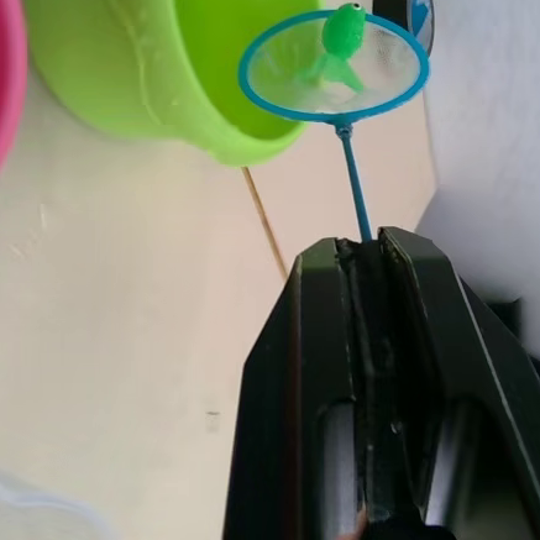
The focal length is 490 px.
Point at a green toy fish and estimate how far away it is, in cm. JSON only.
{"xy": [344, 27], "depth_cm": 19.4}
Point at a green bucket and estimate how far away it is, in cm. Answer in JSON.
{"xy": [141, 30], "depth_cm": 16.3}
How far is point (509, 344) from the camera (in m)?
0.06
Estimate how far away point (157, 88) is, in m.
0.18
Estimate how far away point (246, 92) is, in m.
0.17
